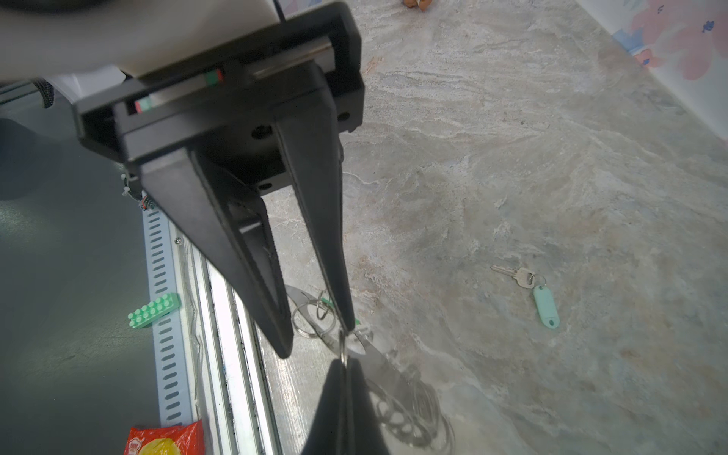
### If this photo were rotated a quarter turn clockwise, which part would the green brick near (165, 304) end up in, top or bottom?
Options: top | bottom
top

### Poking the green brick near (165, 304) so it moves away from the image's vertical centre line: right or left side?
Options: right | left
right

